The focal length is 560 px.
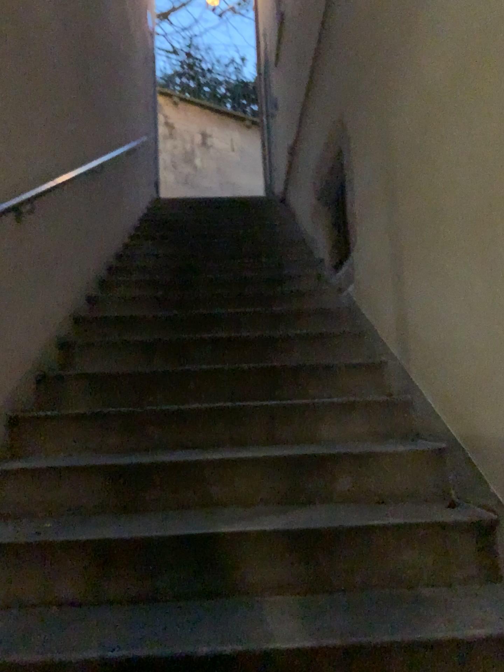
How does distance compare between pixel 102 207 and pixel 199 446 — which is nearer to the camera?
pixel 199 446

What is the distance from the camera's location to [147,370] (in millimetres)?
2695

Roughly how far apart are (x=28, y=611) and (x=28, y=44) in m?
2.43

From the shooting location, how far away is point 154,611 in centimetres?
148

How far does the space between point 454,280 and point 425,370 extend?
1.21ft

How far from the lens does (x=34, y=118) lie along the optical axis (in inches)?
108

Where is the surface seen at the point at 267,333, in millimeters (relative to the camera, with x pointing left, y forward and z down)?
(-94, 3141, 26)

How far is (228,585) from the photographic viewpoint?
1.54m

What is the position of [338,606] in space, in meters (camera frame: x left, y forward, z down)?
(-0.23, 1.45, 0.71)

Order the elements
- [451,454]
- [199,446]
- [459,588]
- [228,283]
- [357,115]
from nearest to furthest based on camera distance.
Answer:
1. [459,588]
2. [451,454]
3. [199,446]
4. [357,115]
5. [228,283]

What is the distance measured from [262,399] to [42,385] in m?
1.01

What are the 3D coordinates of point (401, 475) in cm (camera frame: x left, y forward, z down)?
(-52, 194, 50)

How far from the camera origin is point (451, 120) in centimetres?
176

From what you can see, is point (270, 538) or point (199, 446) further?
point (199, 446)

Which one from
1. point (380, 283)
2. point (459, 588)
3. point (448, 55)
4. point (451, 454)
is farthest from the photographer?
point (380, 283)

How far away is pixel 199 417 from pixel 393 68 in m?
1.62

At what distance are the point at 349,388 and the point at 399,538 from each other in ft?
3.25

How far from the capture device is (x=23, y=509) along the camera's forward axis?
5.98 feet

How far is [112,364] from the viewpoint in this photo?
9.00ft

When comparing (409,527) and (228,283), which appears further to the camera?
(228,283)

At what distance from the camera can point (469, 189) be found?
169 centimetres

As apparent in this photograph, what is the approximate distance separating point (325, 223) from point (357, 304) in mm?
1333

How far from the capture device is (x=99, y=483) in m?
1.95
